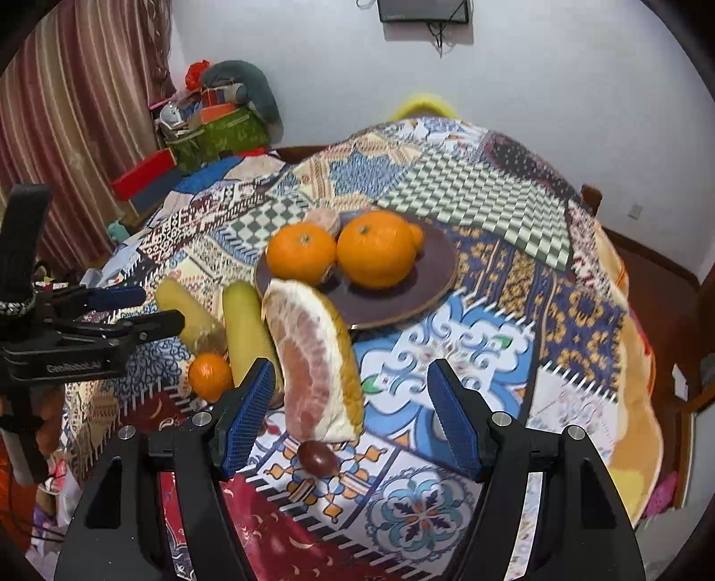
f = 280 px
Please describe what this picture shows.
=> The picture shows a robotic gripper in front of a surface covered with a patchwork-patterned cloth, on which a plate of round orange fruit, a large cut citrus wedge and several other pieces of produce are arranged.
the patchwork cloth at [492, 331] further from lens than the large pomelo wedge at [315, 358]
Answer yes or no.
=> Yes
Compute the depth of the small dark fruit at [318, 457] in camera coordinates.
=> ~13.7 centimetres
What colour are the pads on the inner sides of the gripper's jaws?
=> The pads on the gripper's jaws are blue.
